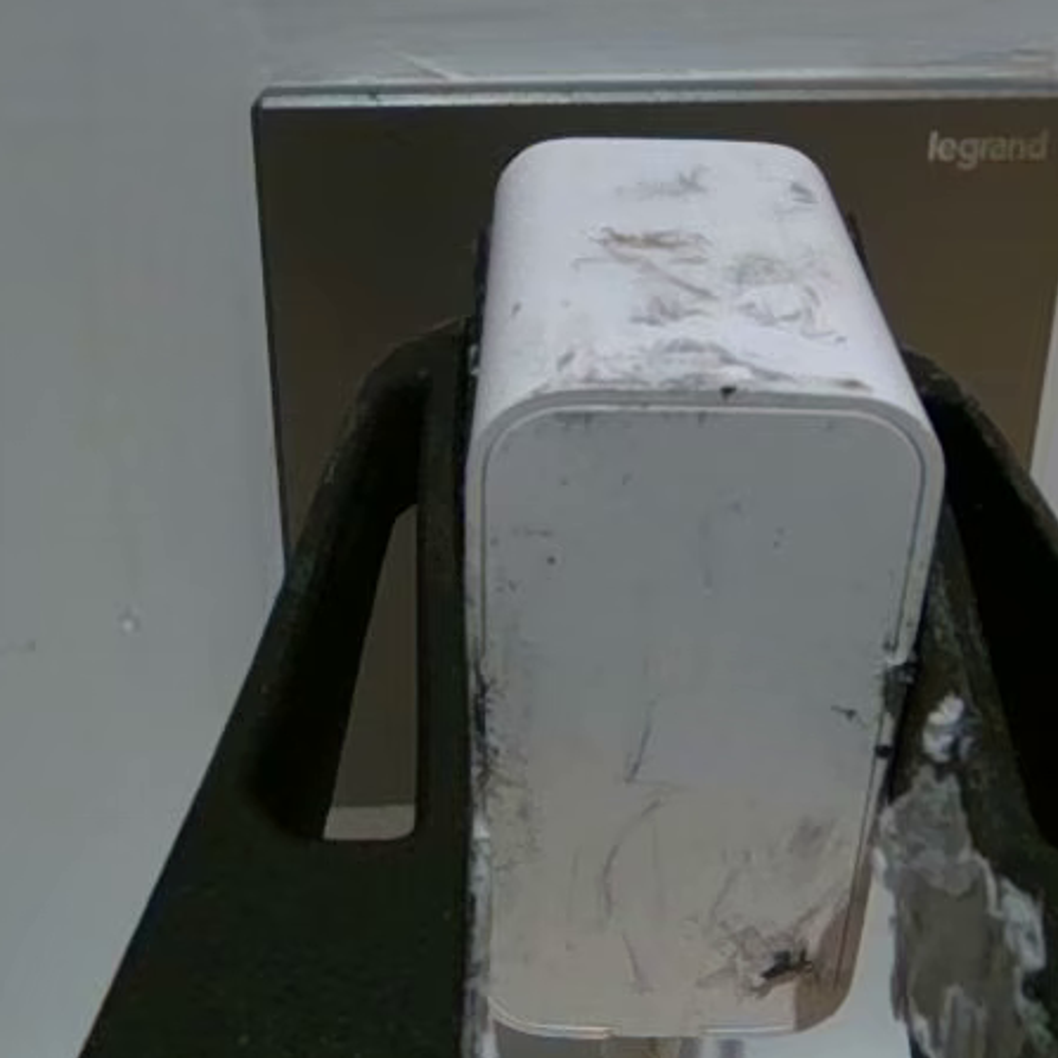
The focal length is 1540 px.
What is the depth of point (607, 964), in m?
0.116
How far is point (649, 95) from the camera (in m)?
0.168
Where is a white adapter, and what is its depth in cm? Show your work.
Position in the image: (697, 644)
Opposite edges: (469, 600), (921, 612)
Apparent size = √((921 − 469)² + (612 − 600)²) = 452 px
Actual size ≈ 3.0 cm
Distance = focal length × actual size ÷ apparent size = 1540 × 3.0 ÷ 452 = 10.2 cm
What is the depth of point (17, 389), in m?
0.186
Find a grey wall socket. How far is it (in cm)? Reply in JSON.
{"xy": [353, 263], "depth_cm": 17.0}
